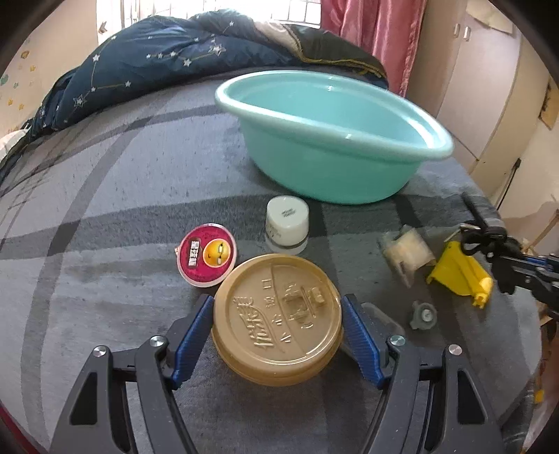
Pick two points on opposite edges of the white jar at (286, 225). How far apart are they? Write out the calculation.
Actual span: about 3.2 cm
Endpoints: (265, 225), (308, 225)
Span in pixels = 308 - 265 = 43 px
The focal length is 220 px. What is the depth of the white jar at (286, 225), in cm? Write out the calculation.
Depth = focal length * actual span / span in pixels = 220 * 3.2 / 43 = 16.4 cm
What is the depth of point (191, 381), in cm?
11.1
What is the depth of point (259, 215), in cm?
19.5
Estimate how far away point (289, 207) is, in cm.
16.1
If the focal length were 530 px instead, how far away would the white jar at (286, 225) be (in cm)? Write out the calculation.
Depth = focal length * actual span / span in pixels = 530 * 3.2 / 43 = 39.4 cm
